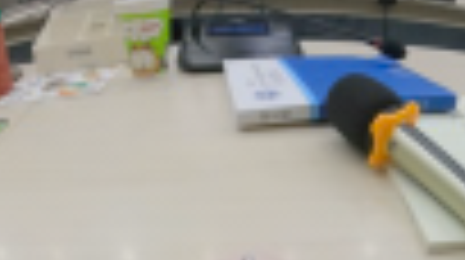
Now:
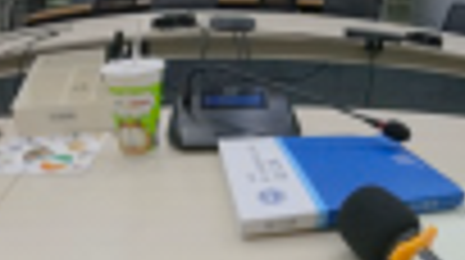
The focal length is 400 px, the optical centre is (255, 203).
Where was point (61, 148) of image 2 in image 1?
[77, 77]
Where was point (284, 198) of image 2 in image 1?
[279, 95]
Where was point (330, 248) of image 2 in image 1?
[322, 137]
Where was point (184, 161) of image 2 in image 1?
[192, 81]
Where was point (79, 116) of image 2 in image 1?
[95, 51]
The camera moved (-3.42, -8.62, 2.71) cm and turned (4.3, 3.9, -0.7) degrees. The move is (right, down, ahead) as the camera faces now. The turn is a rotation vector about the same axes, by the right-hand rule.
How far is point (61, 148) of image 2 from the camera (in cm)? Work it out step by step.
In image 1: (77, 77)
Lens distortion: too large to triangulate
Depth ≈ 59.5 cm
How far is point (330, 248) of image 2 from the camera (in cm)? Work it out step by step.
In image 1: (322, 137)
Lens distortion: small
With the camera's turn undone = (322, 137) rotated by (-4.3, -3.9, 0.7) degrees = (294, 169)
Disparity in y = 169 − 248 = -79 px
Pixels from centre = 169 − 203 = -34 px
Depth = (focal length × move down − pixels from centre × move ahead) ÷ disparity = (400 × (-8.62) − (-34) × 2.71) ÷ (-79) = (-3448 − (-92.14)) ÷ (-79) = -3355.86 ÷ (-79) = 42.5 cm
